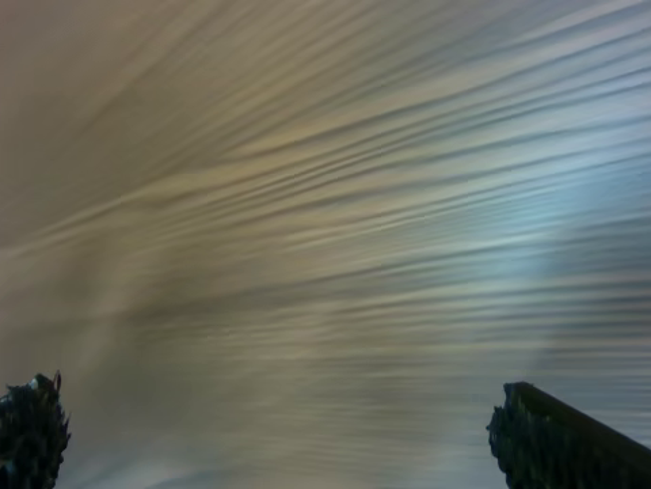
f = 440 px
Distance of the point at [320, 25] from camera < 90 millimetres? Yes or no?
no
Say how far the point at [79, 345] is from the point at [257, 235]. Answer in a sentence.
The distance of the point at [79, 345] from the point at [257, 235] is about 163 millimetres.
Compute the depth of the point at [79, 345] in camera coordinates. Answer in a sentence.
The estimated depth of the point at [79, 345] from the camera is 281 millimetres.
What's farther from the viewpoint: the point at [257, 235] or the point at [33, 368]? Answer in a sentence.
Between the point at [257, 235] and the point at [33, 368], the greater distance from the camera belongs to the point at [33, 368].
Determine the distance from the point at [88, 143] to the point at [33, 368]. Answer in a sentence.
The point at [88, 143] and the point at [33, 368] are 171 millimetres apart.
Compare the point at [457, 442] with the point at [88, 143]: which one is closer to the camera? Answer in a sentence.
The point at [457, 442] and the point at [88, 143] differ in depth, and the closer of them is the point at [457, 442].
